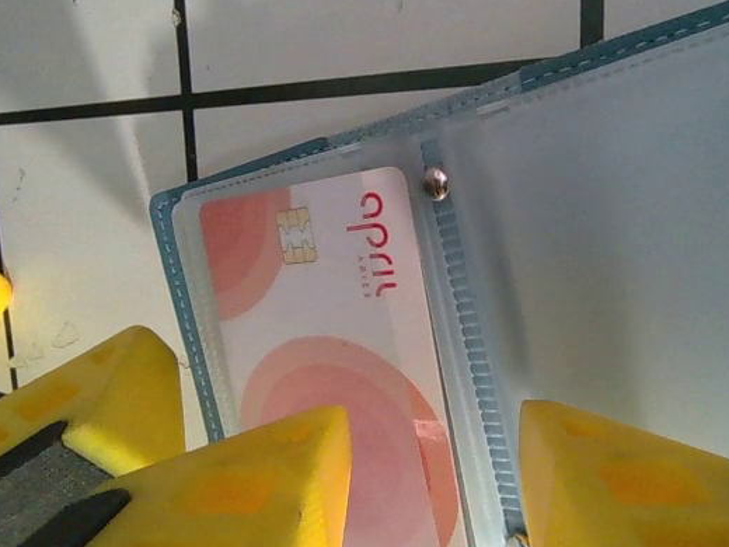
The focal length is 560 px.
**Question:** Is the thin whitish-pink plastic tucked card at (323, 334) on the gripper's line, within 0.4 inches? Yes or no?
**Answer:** No

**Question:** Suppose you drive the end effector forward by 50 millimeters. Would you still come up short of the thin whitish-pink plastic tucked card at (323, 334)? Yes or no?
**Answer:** No

